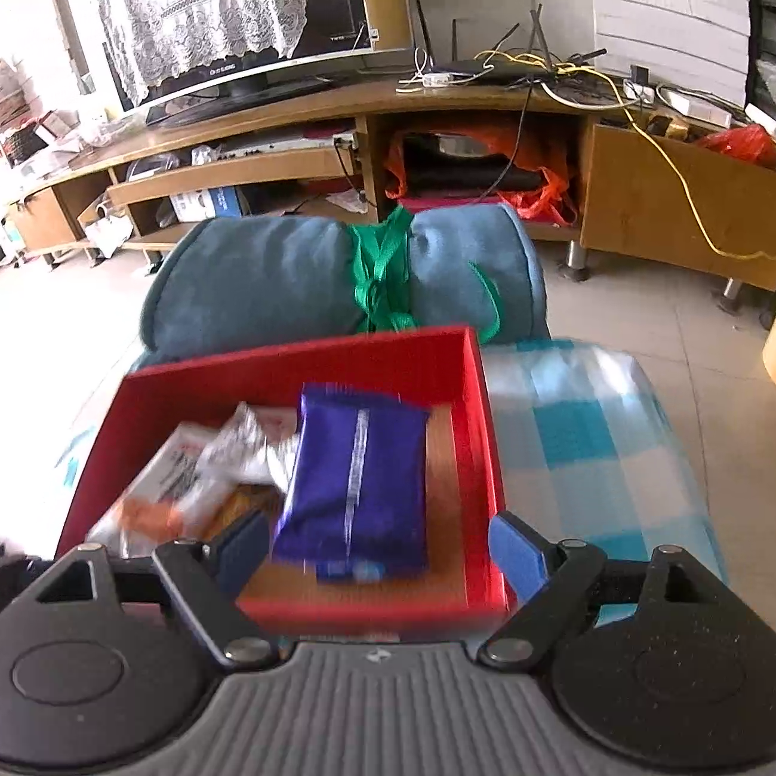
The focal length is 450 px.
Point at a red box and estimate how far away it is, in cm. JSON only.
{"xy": [431, 368], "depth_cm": 31.1}
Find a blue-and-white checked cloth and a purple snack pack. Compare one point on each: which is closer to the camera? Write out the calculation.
Blue-and-white checked cloth: at (594, 464), depth ≈ 28.2 cm
Purple snack pack: at (355, 507), depth ≈ 22.1 cm
Comparison: 22.1 < 28.2
Closer: purple snack pack
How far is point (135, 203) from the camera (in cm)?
96.8
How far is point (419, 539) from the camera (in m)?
0.216
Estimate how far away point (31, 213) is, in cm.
111.3
